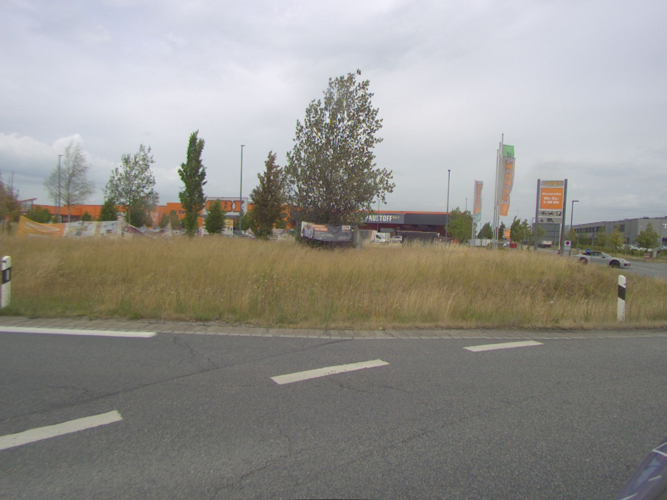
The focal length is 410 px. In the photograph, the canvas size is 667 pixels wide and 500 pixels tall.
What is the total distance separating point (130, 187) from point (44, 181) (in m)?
11.7

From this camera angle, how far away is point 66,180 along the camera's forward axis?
36.6 m

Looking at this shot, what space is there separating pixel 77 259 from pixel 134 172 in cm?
1658

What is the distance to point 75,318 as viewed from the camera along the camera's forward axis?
7002 millimetres

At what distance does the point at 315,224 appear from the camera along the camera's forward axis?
78.4 ft

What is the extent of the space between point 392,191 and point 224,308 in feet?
60.5

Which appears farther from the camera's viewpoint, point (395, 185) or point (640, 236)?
point (640, 236)

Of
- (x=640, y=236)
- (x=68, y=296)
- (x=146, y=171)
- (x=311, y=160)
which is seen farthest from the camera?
(x=640, y=236)

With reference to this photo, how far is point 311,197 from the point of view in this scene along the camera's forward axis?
23805 millimetres

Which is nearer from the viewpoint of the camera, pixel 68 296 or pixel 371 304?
pixel 371 304

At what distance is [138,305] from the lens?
25.5 ft

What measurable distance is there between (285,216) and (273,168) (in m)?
6.53

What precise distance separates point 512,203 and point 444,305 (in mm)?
26102

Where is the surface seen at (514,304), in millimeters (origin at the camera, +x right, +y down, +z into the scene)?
(4443, 1287, 10176)

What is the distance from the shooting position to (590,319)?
26.9ft

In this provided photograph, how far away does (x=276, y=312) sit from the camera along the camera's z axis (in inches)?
320

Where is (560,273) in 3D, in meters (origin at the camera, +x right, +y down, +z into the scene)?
(7.71, 0.76, 14.07)

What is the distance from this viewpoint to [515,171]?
103 ft

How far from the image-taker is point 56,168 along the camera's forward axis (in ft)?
113

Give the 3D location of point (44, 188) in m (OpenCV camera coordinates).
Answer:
(-24.19, -5.00, 34.61)

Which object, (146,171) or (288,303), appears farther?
(146,171)

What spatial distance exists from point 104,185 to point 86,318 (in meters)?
24.7

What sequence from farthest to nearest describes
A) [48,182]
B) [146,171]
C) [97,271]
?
1. [48,182]
2. [146,171]
3. [97,271]
